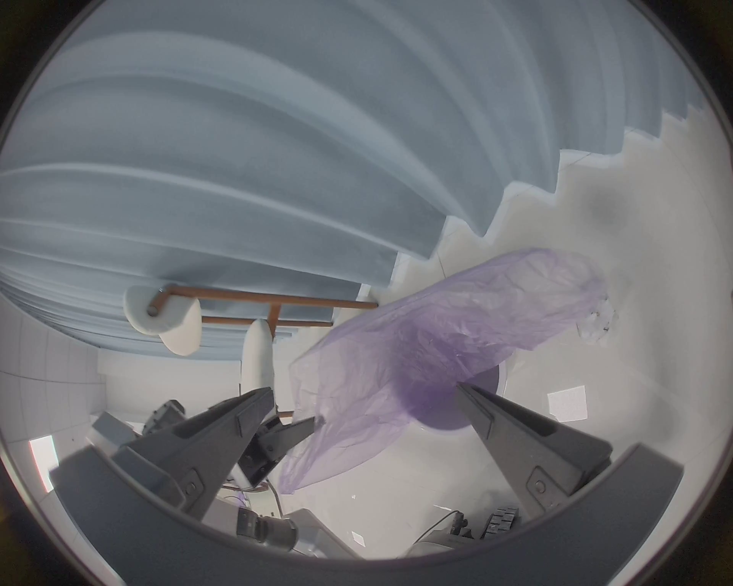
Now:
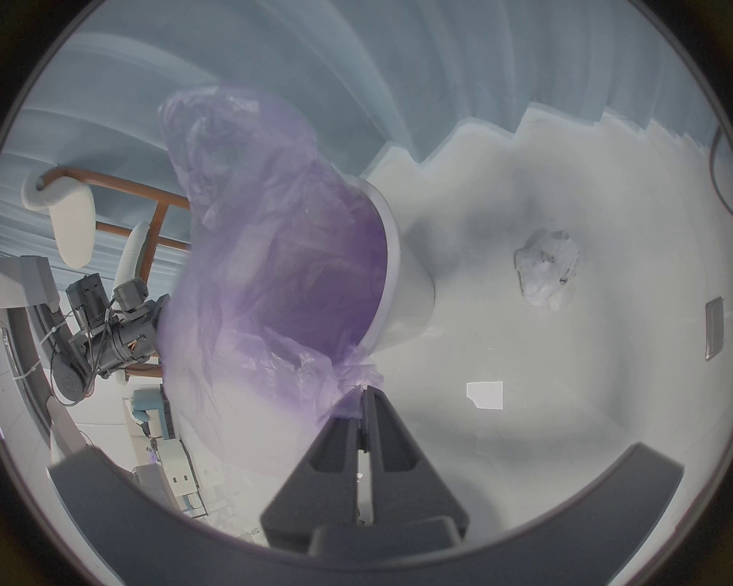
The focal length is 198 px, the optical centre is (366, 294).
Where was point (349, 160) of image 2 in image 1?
[424, 244]
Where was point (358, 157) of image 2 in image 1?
[429, 238]
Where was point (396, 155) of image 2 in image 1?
[457, 226]
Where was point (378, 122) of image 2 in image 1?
[439, 205]
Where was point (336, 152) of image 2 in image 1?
[413, 242]
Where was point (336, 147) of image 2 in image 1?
[413, 238]
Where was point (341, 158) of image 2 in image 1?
[417, 245]
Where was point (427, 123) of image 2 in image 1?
[484, 208]
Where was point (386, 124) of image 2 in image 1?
[447, 207]
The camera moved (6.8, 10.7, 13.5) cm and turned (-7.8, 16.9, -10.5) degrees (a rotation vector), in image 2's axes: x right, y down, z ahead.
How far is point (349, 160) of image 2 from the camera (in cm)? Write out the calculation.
Match in image 1: (424, 244)
Lens distortion: too large to triangulate
Estimated depth ≈ 39.6 cm
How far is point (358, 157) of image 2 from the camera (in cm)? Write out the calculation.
Match in image 1: (429, 238)
Lens distortion: too large to triangulate
Estimated depth ≈ 40.2 cm
